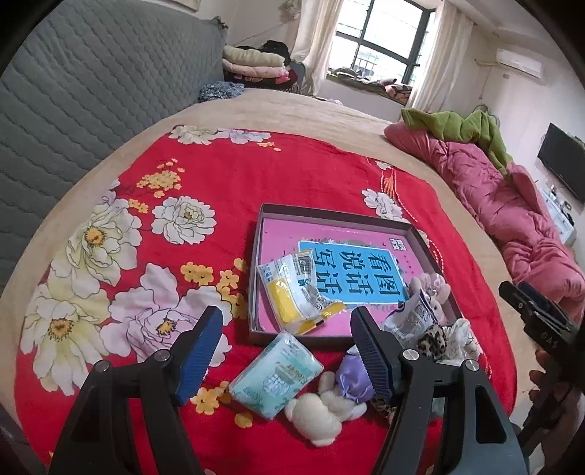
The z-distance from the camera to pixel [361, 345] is 10 centimetres.
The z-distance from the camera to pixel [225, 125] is 65 centimetres.
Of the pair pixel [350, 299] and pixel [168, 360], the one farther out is pixel [350, 299].
